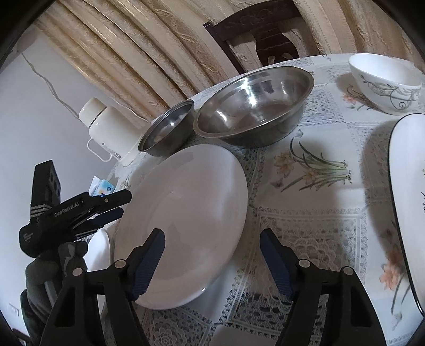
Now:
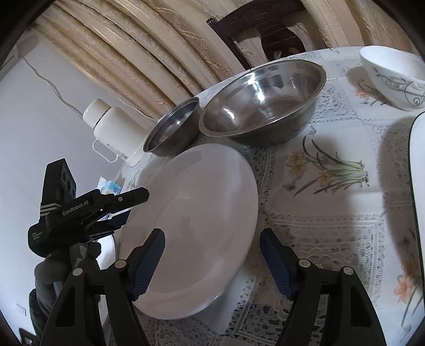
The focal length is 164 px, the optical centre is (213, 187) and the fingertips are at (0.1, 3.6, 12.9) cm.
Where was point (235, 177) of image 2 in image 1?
[227, 176]
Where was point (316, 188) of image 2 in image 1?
[302, 185]
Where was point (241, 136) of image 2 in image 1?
[232, 137]
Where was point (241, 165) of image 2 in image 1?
[233, 165]
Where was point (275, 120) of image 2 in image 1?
[264, 122]
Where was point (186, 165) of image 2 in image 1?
[180, 164]
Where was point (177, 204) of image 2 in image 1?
[170, 203]
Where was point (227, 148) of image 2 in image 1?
[220, 149]
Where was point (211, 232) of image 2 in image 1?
[203, 226]
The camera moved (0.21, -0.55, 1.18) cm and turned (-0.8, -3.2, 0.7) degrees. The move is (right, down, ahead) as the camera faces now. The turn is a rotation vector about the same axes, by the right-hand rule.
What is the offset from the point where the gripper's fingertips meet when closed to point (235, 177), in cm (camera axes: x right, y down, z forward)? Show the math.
In image 1: (227, 176)
Lens distortion: small
Corrected for the turn = (227, 176) rotated by (0.8, 3.2, -0.7) degrees = (236, 173)
Parallax in y = 173 - 177 = -4 px, too small to triangulate
Estimated depth ≈ 14.5 cm
Right of the camera = (x - centre x) · depth / focal length = (235 - 213) · 14.5 / 164 = 1.9 cm
Down from the camera = (y - centre y) · depth / focal length = (177 - 187) · 14.5 / 164 = -0.9 cm
From the fingertips = (right, down, depth) - fingertips = (1.9, -0.9, 14.5) - (0.1, 3.6, 12.9) = (1.8, -4.5, 1.6) cm
Would closing now pinch that exact spot? no
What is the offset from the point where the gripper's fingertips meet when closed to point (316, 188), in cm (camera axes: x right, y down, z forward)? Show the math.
In image 1: (302, 185)
Lens distortion: too large to triangulate
Estimated depth ≈ 11.4 cm
Right of the camera ≈ 8.3 cm
Down from the camera ≈ 0.1 cm
From the fingertips = (right, down, depth) - fingertips = (8.3, 0.1, 11.4) - (0.1, 3.6, 12.9) = (8.2, -3.5, -1.5) cm
Would closing now pinch that exact spot? no
